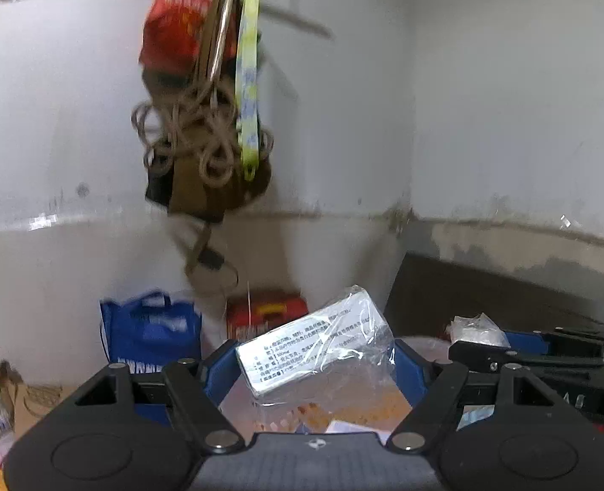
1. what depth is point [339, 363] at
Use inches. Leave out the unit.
5.3
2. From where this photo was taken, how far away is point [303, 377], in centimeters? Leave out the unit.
12.9
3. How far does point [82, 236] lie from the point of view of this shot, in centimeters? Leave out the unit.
67.0
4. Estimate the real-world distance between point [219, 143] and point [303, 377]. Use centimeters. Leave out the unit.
57.0
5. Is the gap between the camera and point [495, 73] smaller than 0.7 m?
no
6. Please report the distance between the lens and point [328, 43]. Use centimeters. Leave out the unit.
99.2
